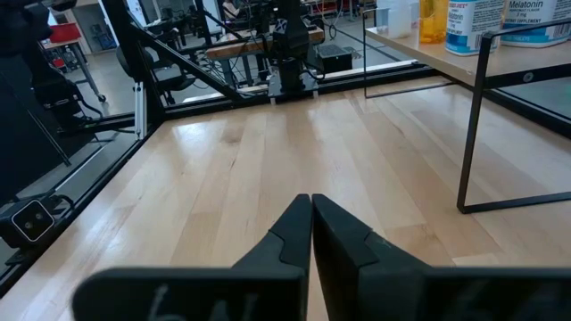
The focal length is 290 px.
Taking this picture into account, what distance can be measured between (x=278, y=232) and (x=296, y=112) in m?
0.588

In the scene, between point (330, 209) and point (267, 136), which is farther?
point (267, 136)

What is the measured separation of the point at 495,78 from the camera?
0.239 meters

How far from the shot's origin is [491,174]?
1.165 feet

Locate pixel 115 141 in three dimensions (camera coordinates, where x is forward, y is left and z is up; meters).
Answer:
(0.692, 0.405, 0.047)

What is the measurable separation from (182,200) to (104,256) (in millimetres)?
118

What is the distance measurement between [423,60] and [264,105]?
0.443 meters

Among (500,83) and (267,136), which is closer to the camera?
(500,83)

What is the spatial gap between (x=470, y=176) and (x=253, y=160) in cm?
31.3

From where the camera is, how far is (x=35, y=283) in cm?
32.4

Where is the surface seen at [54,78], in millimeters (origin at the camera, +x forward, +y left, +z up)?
(658, 527, 191)

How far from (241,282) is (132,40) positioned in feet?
2.491

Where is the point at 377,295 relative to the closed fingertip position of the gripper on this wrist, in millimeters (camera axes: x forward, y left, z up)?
(-55, -7, -7)

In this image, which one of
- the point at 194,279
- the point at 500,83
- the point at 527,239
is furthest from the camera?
the point at 527,239

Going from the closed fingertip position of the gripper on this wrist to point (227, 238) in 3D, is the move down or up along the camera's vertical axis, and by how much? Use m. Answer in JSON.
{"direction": "down", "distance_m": 0.072}

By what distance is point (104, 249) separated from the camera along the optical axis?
1.162 ft

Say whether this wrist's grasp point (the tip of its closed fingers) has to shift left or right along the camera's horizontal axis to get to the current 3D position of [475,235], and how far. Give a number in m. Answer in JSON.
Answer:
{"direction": "right", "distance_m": 0.179}

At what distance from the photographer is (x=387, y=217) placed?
0.322m

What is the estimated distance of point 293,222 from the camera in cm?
8.2

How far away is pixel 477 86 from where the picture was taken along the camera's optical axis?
24.5cm

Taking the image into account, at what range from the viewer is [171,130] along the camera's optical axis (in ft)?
2.259

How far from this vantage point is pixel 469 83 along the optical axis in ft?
0.860

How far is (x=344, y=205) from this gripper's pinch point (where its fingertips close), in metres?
0.254

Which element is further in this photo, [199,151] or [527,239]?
[199,151]

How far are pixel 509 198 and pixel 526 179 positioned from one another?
0.047m

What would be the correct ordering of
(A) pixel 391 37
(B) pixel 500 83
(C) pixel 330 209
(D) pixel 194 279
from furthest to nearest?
1. (A) pixel 391 37
2. (B) pixel 500 83
3. (C) pixel 330 209
4. (D) pixel 194 279

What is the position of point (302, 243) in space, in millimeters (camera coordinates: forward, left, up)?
(69, -5, -20)
